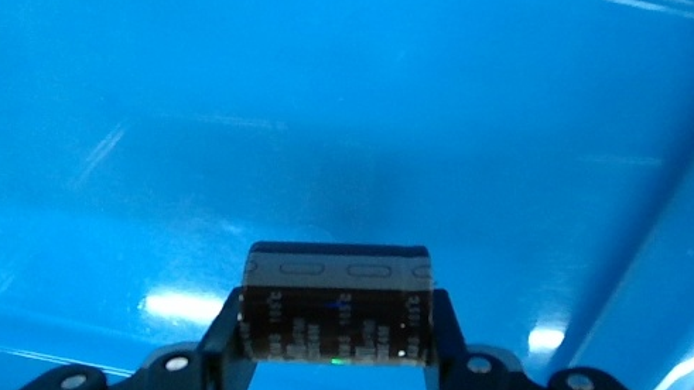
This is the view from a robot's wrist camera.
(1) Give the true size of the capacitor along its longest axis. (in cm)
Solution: 4.8
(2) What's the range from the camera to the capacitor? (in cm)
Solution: 13.8
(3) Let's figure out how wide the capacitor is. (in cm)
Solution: 3.1
